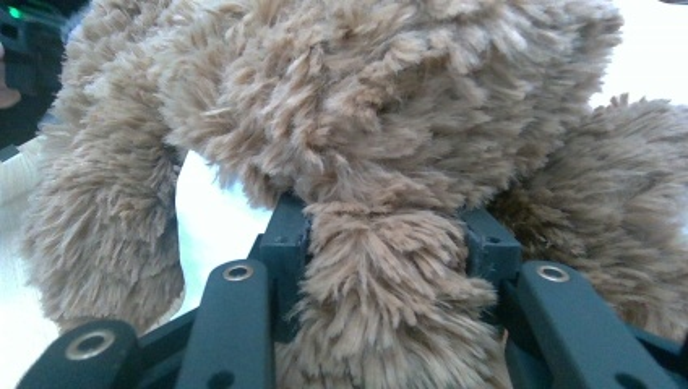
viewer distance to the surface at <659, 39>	9.0 in
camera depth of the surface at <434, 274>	2.9 in
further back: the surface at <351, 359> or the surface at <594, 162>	the surface at <594, 162>
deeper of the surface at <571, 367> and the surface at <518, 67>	the surface at <518, 67>
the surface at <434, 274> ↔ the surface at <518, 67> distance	1.9 in
